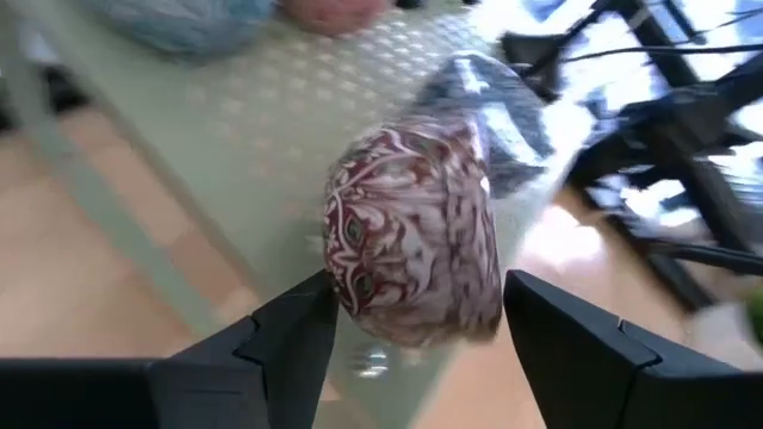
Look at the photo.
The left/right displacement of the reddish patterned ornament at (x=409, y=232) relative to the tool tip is 5 mm to the left.
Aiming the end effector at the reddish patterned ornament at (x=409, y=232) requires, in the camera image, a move up.
